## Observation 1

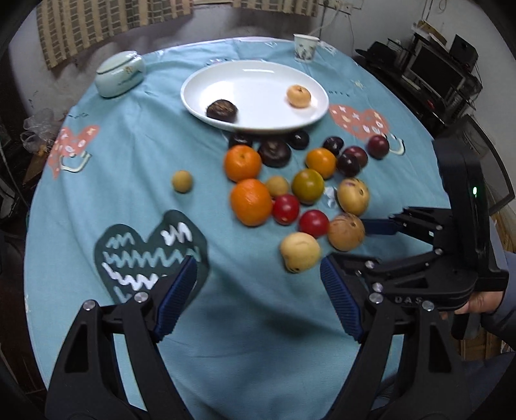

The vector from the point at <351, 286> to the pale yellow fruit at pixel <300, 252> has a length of 9.0 cm.
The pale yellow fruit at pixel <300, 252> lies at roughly 17.0 cm from the camera.
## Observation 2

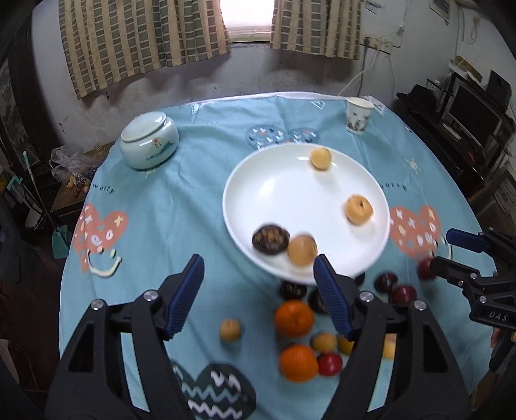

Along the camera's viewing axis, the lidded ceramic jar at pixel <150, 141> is 32.8 cm out.
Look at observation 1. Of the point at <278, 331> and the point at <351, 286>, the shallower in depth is the point at <351, 286>.
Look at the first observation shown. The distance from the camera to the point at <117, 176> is 22.2 cm.
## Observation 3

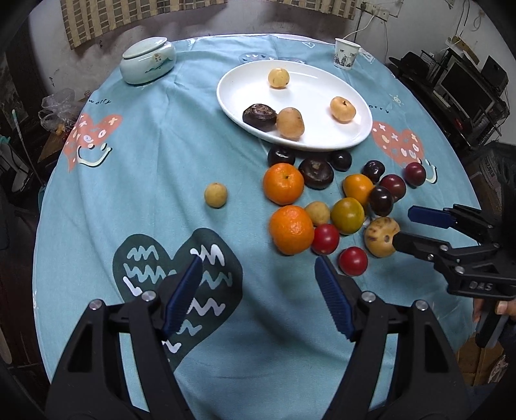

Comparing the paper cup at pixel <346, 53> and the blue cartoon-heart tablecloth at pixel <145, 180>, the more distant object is the paper cup.
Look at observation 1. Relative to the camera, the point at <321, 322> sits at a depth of 16.5 cm.
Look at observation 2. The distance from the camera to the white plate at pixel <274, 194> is 31.8 cm.
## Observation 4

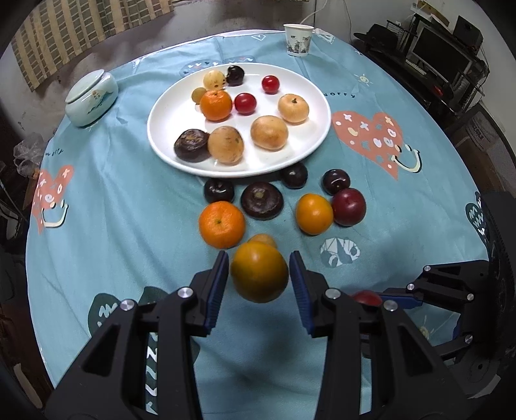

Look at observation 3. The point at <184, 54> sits 37.3 cm from the camera.
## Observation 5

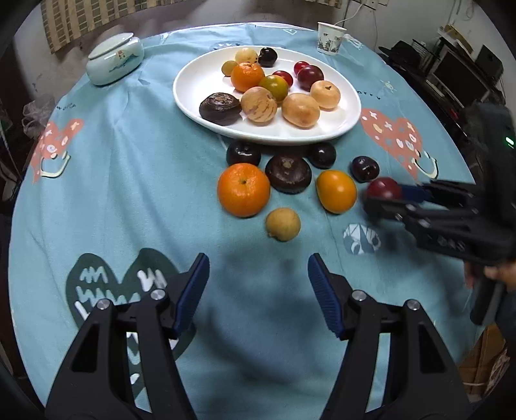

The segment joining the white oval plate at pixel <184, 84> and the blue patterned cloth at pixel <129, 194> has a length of 16.3 cm.
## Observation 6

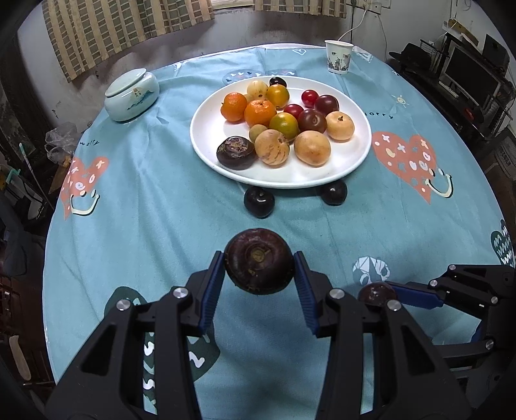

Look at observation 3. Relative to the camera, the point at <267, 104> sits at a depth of 29.2 cm.
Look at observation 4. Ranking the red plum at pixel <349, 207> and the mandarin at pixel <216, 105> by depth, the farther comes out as the mandarin.
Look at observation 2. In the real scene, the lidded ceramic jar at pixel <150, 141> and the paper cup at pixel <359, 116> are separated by 46.5 cm, point to point.
